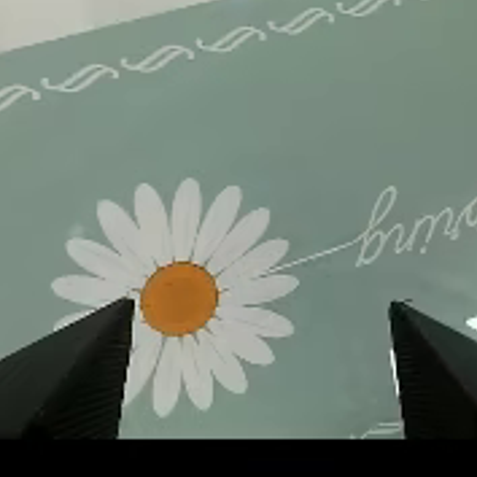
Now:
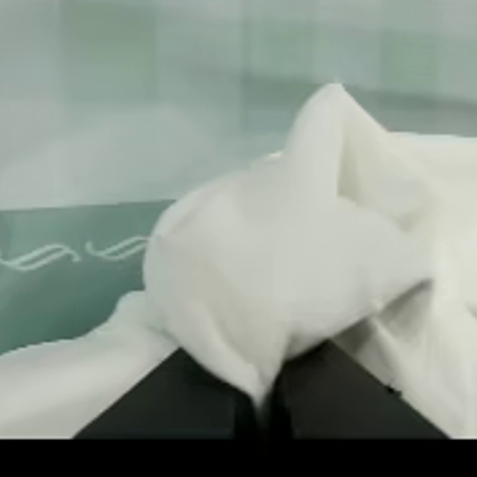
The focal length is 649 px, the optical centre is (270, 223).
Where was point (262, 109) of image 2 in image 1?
out of view
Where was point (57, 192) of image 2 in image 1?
[77, 15]
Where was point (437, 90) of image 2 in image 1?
out of view
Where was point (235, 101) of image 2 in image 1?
out of view
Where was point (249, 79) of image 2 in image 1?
out of view
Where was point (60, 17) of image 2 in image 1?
out of view
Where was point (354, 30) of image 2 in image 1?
out of view
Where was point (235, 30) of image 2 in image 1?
out of view
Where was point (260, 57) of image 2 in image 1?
out of view
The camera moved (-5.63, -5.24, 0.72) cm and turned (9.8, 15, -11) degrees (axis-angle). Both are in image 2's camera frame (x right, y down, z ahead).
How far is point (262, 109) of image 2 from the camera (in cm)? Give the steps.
In image 1: out of view, so can't triangulate
Depth: about 29.6 cm
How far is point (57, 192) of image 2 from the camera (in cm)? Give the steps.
In image 1: (77, 15)
Lens distortion: small
Without the rotation = (77, 15) rotated by (-9.8, -15, 11) degrees = (-75, 64)
Parallax in x = -75 - 57 = -132 px
Pixels from centre = -75 - 270 = -345 px
Depth = (focal length * move right - pixels from centre * move ahead) / parallax = (649 * (-5.63) - (-345) * 0.72) / (-132) = (-3653.87 - (-248.4)) / (-132) = -3405.47 / (-132) = 25.8 cm
